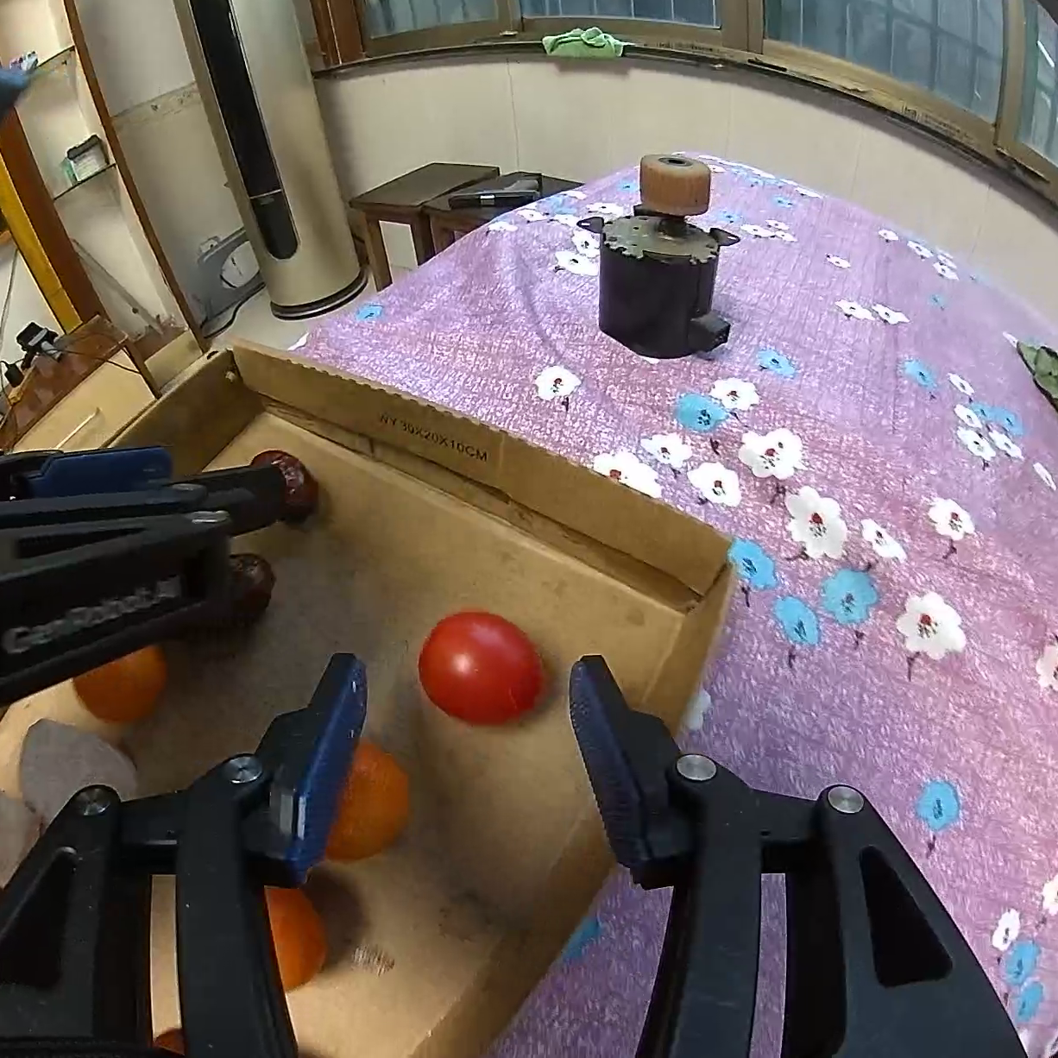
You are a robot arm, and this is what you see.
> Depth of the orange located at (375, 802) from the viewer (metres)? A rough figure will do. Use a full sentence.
The z-distance from the camera to the orange located at (375, 802) is 0.11 metres.
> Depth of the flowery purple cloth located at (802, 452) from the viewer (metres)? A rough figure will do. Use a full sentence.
The z-distance from the camera to the flowery purple cloth located at (802, 452) is 0.18 metres.
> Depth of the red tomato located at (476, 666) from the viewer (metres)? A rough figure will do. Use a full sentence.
The z-distance from the camera to the red tomato located at (476, 666) is 0.13 metres.
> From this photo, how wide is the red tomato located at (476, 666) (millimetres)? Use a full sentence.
The red tomato located at (476, 666) has a width of 32 millimetres.
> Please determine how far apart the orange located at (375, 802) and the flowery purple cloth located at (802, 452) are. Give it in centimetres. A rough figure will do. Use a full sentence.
The distance of the orange located at (375, 802) from the flowery purple cloth located at (802, 452) is about 19 centimetres.
